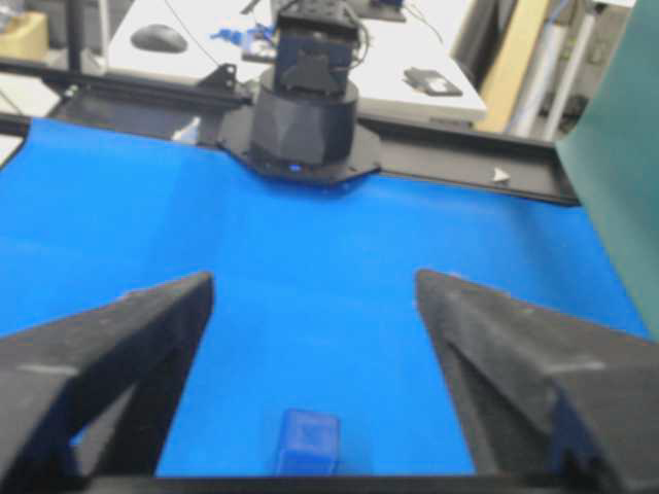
**Tell me how much more distant point 531,145 is than point 200,440. (Unit: centimeters)**
46.0

**When you look at this picture and think about how far things are from the camera, which would you say is nearer, point 643,63 or point 455,110?**
point 643,63

**Is the camera closer to point 219,396 than to point 532,80? Write 1 for yes and 0 for no.**
1

**Compute the depth of point 200,292 in camera coordinates. (Unit: centimeters)**
14.6

